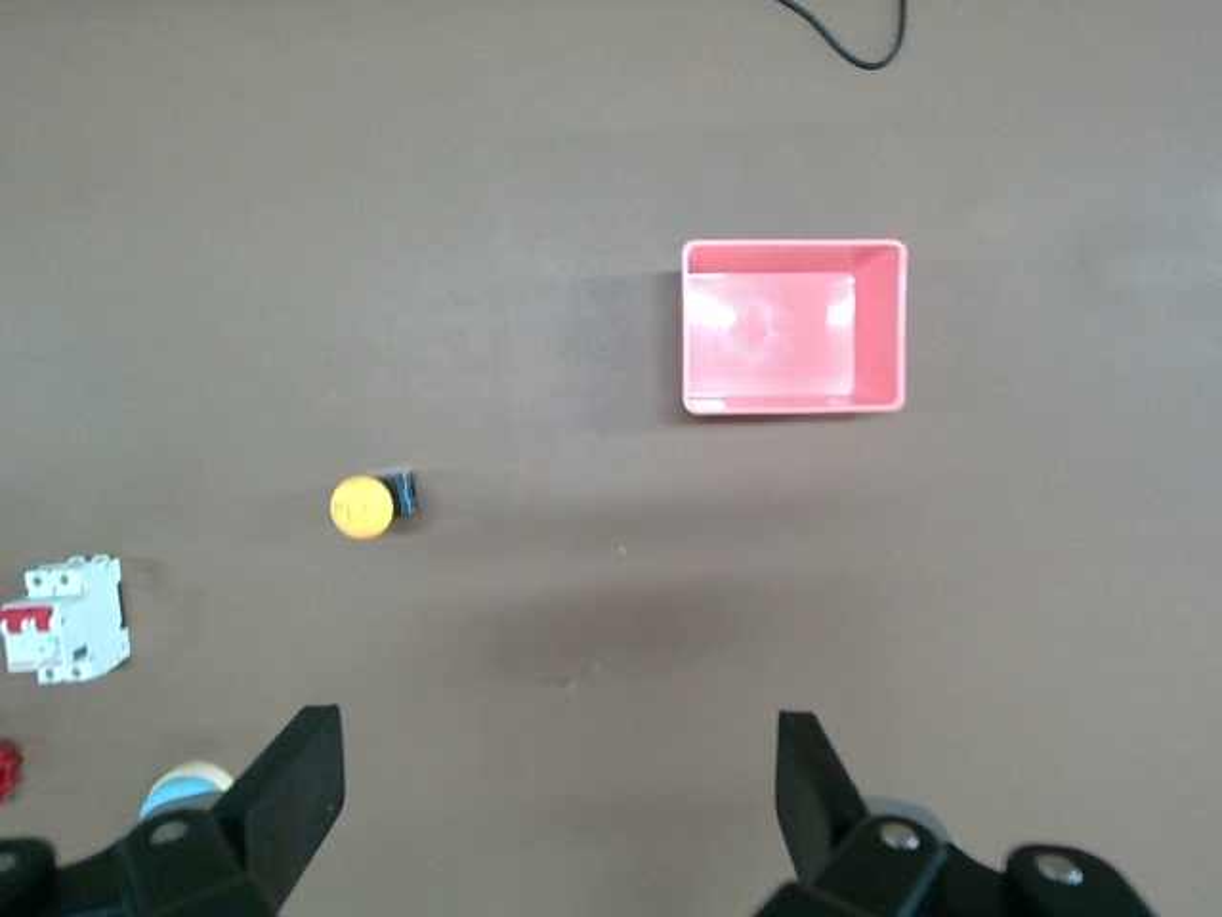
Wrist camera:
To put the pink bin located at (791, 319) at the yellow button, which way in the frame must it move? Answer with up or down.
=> Down
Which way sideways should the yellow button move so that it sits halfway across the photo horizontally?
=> Right
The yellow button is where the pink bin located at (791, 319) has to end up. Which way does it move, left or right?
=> Left
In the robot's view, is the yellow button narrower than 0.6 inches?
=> No
